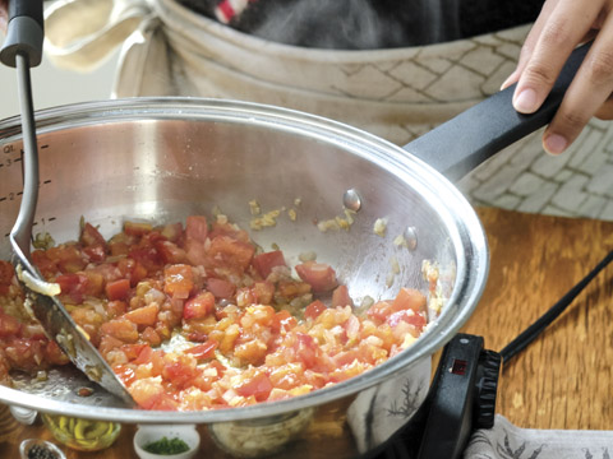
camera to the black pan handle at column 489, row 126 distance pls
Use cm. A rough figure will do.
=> 78 cm
